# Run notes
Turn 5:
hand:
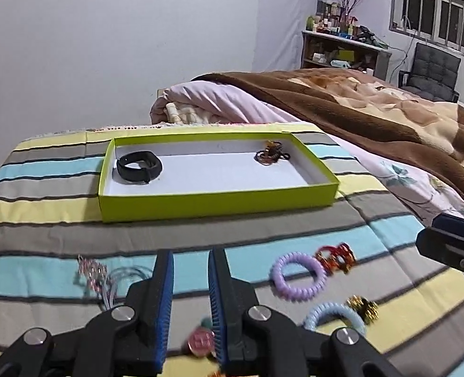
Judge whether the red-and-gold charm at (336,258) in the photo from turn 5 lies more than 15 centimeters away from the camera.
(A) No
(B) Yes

B

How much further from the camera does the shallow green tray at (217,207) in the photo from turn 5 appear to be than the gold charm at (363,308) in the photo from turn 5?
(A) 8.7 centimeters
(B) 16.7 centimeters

A

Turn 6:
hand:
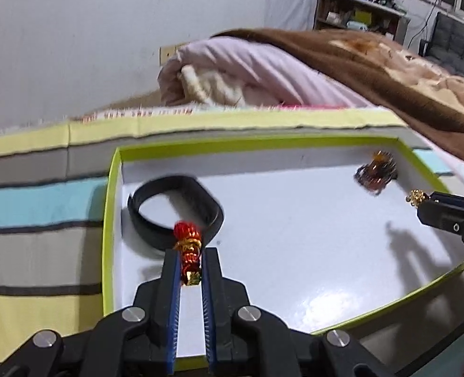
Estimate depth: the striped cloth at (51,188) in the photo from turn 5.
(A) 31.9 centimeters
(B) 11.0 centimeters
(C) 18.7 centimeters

A

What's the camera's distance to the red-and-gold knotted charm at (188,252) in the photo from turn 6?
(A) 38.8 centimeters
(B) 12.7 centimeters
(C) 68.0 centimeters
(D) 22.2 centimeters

B

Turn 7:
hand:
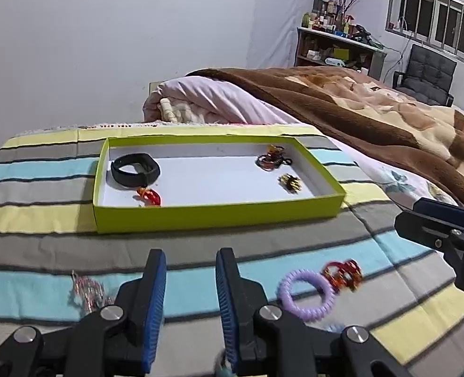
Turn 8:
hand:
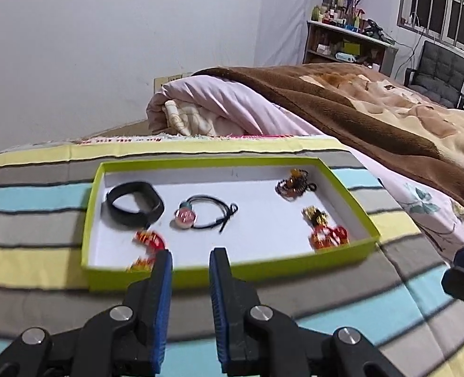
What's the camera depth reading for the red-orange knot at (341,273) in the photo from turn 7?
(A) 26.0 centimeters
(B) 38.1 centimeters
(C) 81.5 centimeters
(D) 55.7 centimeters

A

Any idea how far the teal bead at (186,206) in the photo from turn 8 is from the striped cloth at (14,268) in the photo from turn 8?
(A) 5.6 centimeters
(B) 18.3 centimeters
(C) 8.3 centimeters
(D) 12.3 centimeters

B

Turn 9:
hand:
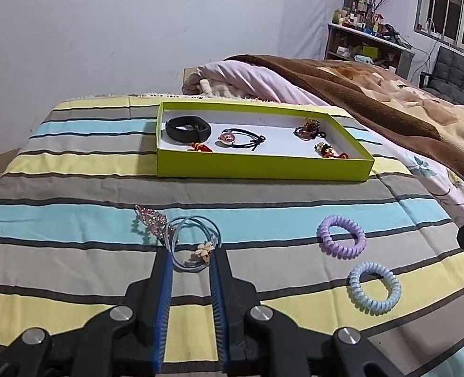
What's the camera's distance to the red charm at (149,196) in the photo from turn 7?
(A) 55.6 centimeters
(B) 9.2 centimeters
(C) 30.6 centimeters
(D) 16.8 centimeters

C

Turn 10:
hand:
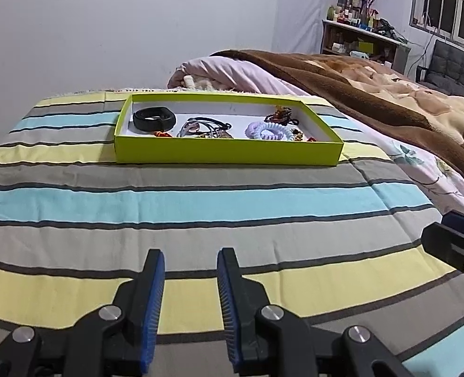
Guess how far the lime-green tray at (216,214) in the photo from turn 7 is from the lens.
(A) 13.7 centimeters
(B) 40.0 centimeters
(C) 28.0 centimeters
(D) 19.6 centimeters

C

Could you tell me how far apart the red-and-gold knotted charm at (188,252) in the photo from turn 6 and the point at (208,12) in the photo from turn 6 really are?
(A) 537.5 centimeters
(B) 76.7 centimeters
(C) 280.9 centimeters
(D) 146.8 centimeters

D

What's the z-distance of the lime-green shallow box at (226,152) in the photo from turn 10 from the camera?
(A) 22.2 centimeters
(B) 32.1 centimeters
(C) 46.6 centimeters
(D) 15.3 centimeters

B

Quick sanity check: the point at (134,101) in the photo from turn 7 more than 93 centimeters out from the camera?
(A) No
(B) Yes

B

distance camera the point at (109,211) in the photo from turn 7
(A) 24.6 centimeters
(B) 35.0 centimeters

A

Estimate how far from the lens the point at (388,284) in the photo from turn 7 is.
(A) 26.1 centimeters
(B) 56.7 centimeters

A

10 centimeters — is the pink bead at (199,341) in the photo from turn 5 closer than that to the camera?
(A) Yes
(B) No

B

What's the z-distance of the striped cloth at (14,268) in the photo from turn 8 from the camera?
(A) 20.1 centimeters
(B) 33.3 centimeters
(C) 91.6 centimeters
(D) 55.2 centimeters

A

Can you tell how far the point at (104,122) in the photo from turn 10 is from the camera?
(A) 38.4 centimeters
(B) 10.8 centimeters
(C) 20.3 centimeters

A

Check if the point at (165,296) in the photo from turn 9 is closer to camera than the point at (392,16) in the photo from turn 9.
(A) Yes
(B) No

A

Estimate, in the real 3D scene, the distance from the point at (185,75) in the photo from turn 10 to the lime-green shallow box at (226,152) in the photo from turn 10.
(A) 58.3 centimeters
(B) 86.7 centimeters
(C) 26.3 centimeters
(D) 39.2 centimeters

A

